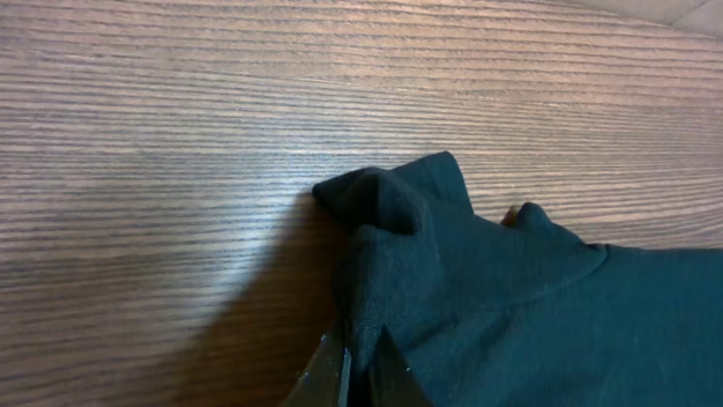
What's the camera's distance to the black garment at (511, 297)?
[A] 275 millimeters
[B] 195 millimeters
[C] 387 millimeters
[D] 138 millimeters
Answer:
B
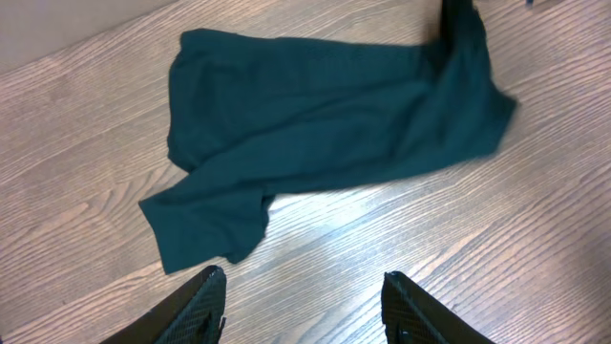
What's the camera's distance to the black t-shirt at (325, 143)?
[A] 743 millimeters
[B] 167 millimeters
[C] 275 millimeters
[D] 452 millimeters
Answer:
D
